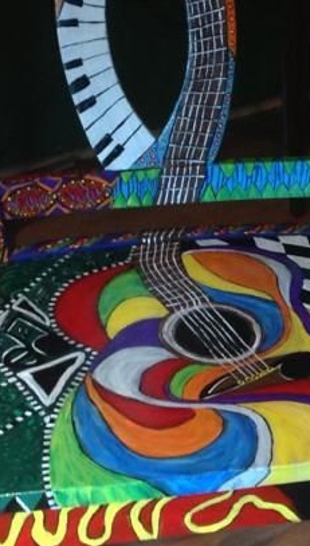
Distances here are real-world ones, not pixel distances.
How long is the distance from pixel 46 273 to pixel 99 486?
0.98 ft

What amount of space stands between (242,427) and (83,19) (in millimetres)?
390

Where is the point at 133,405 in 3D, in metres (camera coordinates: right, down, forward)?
(-0.01, 0.09, 0.83)

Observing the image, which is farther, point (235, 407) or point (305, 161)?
point (305, 161)

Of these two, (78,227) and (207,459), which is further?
(78,227)

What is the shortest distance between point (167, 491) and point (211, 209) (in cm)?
146

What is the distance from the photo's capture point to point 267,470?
2.52 feet

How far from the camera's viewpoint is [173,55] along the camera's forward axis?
230 centimetres

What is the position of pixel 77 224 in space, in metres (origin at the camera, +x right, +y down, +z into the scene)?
(-0.14, -0.08, 2.16)

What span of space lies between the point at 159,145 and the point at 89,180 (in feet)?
0.22

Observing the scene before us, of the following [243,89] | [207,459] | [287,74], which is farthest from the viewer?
[243,89]

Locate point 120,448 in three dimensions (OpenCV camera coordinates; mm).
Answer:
(-23, 116, 791)

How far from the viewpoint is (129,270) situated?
3.33ft

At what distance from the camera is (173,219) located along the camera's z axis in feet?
7.19

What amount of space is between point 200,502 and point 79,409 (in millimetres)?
108

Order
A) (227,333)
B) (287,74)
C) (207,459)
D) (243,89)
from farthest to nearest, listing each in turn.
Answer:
(243,89) → (287,74) → (227,333) → (207,459)

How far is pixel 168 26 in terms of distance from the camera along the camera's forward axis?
2.27 metres

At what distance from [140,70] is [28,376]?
147 centimetres

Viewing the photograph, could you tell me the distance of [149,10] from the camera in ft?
7.36

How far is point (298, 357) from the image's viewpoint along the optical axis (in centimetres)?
88

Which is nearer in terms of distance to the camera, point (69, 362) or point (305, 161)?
point (69, 362)

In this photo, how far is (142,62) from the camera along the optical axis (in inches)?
89.6

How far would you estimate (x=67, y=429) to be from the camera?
81cm
